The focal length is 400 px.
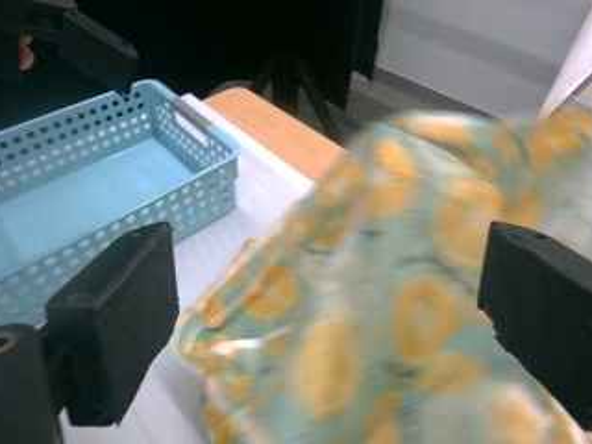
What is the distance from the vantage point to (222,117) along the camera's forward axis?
0.639 m

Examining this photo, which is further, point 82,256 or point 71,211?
point 71,211

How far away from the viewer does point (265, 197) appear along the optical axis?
1.616ft

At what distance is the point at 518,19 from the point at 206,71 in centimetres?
119.7

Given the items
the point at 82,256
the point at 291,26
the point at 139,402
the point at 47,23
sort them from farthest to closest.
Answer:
the point at 291,26 → the point at 82,256 → the point at 139,402 → the point at 47,23

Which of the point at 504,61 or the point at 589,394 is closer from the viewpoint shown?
the point at 589,394

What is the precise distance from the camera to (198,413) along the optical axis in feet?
1.060

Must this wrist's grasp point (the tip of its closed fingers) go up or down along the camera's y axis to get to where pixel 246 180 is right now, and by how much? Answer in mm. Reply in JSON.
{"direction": "up", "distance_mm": 59}

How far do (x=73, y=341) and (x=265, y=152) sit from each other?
50.1 centimetres

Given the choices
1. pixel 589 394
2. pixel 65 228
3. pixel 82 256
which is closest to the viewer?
pixel 589 394

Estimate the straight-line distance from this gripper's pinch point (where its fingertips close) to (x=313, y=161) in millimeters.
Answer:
468

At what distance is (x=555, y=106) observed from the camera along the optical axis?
167.6 centimetres

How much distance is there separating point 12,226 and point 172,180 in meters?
0.187

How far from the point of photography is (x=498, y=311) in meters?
0.093

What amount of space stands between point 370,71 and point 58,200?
5.744 ft

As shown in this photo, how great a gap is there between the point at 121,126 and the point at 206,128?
156 millimetres

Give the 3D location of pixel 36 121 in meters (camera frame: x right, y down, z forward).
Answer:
(-0.302, -0.117, 0.460)

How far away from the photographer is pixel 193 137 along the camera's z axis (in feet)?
1.611

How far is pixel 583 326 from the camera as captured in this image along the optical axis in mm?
68

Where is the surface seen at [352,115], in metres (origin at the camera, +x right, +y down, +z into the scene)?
(0.250, -0.474, 1.792)

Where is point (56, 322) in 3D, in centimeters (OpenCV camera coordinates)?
(-3.7, 1.5, 6.1)

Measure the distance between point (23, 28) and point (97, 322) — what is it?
7.76 inches

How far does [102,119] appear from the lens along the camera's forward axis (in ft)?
1.665

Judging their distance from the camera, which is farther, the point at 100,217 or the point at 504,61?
the point at 504,61

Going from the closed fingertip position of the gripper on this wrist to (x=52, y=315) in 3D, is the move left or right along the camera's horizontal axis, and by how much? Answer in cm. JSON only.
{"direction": "left", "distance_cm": 4.5}

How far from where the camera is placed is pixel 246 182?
0.509 m

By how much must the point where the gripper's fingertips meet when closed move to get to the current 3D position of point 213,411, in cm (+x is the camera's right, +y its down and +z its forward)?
(-6.6, 12.9, 17.3)
